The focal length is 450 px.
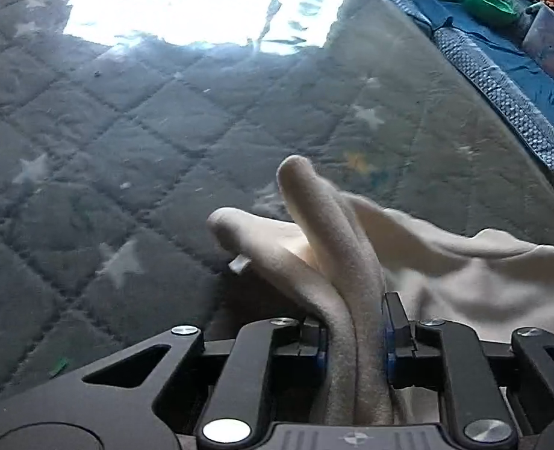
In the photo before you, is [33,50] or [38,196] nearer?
[38,196]

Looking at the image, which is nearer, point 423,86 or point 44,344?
point 44,344

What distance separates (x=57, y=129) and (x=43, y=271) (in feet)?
0.30

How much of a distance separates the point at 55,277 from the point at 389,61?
369 mm

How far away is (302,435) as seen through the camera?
0.06m

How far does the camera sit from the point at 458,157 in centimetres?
34.7

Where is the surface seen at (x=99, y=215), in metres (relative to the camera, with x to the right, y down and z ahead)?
(-0.090, -0.003, 0.213)

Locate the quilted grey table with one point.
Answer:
(115,109)

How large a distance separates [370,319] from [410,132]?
0.756 feet

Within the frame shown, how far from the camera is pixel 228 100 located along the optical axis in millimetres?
299

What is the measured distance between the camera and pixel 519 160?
382mm

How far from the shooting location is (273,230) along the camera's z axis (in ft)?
0.68

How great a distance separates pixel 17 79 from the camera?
9.81 inches

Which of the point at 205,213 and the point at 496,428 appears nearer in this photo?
the point at 496,428

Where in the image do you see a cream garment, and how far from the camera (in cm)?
(452, 271), 20.9 cm

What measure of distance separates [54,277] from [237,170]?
0.12 m

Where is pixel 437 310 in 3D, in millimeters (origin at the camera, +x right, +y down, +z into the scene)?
(71, 39, 192)

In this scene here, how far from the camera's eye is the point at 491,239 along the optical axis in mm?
233

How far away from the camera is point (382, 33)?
1.504 ft
